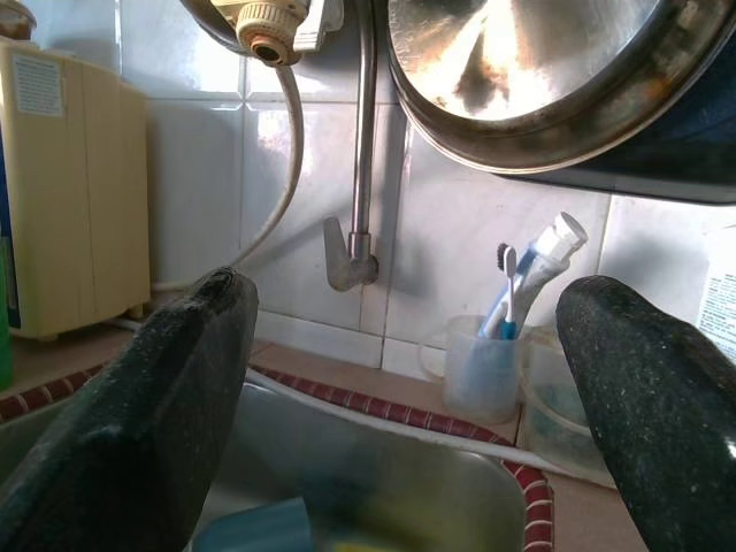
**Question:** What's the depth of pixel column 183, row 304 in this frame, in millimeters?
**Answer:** 76 mm

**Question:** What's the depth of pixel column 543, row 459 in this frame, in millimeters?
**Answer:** 337 mm

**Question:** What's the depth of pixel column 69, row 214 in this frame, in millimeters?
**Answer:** 456 mm

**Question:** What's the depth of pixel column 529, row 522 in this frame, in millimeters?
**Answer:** 292 mm

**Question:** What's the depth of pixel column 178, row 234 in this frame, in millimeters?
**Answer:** 572 mm

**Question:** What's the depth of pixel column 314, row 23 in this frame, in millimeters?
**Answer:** 251 mm

